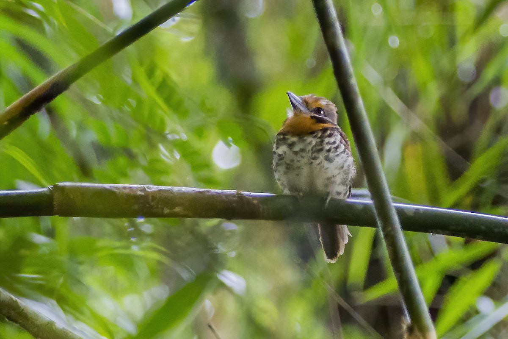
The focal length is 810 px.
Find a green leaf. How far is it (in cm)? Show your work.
Pixel: (434, 268)
Edges: (361, 300), (498, 244)
Span in the image = √((498 - 361)² + (300 - 244)²) = 148 px
Actual span ≈ 17.0 cm
Distance from the camera = focal length × actual span / span in the image = 810 × 17.0 / 148 = 93.0 cm
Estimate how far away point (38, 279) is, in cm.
86.7
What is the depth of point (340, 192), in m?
1.024
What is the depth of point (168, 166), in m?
0.960
